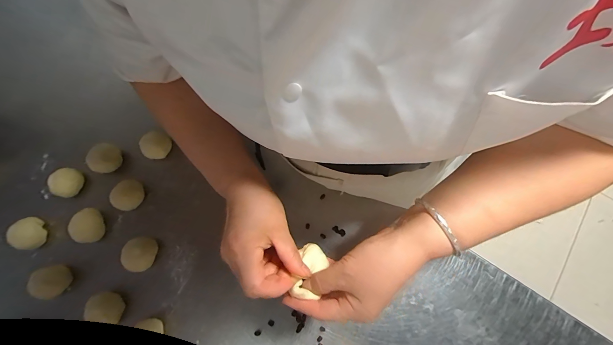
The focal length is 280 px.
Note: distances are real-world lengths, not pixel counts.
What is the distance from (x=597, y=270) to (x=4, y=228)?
2184mm

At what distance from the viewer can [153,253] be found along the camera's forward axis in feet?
1.529

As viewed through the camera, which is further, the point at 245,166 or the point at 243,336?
the point at 243,336

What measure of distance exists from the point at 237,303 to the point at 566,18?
50.7cm

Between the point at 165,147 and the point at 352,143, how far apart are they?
0.421m

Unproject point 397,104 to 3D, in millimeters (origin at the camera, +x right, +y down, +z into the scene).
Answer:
(60, -44, 181)

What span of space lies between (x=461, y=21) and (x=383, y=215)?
0.450 metres

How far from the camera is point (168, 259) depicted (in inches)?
18.90

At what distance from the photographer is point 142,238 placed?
463mm

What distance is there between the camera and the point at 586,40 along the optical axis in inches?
5.70

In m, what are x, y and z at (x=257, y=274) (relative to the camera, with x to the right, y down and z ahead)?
(-0.046, 0.095, 0.257)

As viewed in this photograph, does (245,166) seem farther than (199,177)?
No

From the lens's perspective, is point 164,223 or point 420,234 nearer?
point 420,234

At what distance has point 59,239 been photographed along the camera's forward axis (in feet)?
1.643

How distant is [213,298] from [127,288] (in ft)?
0.507

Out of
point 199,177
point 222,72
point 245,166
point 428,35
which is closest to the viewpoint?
point 428,35

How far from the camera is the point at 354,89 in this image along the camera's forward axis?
0.598 feet

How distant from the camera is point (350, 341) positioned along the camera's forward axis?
1.475 ft

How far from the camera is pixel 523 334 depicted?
0.448 m

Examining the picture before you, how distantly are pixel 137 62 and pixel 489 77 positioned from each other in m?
0.311

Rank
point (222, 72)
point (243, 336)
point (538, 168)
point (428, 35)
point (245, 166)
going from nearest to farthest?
point (428, 35) < point (222, 72) < point (538, 168) < point (245, 166) < point (243, 336)

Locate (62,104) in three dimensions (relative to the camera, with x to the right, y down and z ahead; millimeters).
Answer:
(-767, -215, 868)

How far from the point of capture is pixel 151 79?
29.8 cm
